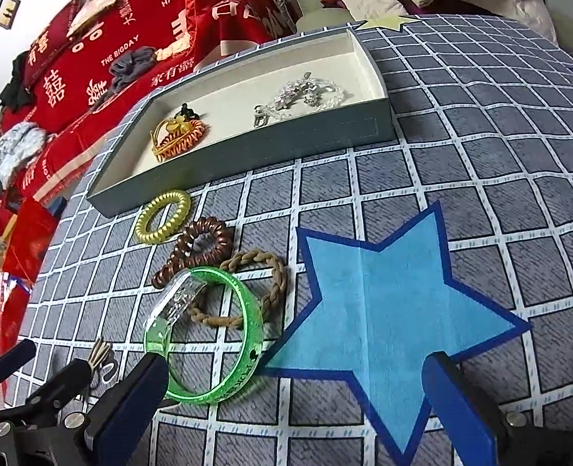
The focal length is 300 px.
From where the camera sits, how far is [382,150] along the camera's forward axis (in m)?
0.202

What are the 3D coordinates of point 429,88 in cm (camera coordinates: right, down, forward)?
(12.9, -13.7, 23.4)

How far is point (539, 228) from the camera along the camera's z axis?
0.128 meters

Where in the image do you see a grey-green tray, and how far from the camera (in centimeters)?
(253, 150), 22.0 centimeters

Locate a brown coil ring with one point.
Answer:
(197, 249)

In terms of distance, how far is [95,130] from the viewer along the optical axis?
1157mm

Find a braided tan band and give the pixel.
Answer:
[273, 288]

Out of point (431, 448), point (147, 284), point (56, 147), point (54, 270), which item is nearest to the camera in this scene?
point (431, 448)

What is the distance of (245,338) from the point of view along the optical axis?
13.2 centimetres

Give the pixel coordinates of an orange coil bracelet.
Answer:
(177, 133)

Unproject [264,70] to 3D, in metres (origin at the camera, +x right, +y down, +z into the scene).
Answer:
(-0.030, -0.217, 0.359)

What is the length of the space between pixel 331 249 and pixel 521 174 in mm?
138

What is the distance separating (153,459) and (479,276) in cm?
20.4

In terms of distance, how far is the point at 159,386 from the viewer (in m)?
0.091

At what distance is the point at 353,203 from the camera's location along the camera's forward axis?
18.2cm

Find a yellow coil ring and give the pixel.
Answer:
(163, 223)

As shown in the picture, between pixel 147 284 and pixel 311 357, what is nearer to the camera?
pixel 311 357

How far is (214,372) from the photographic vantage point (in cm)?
14.6

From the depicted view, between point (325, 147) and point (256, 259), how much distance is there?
0.099 meters

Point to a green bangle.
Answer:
(209, 337)

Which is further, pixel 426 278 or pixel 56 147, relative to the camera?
pixel 56 147

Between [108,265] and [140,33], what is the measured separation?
1699 mm

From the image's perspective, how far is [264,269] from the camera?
0.573ft
